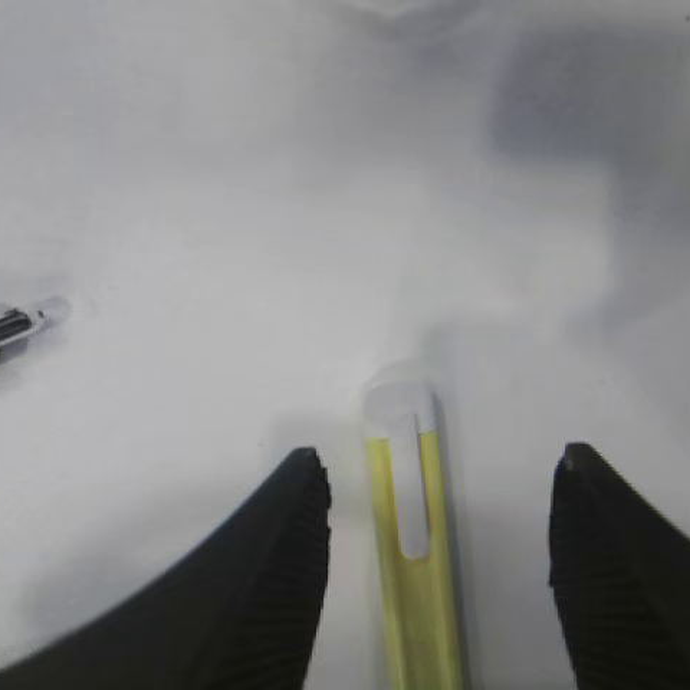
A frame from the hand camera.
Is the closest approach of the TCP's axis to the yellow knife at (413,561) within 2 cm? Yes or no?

No

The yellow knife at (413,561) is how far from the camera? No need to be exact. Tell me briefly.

Looking through the camera, the yellow knife at (413,561) is about 15 cm away.

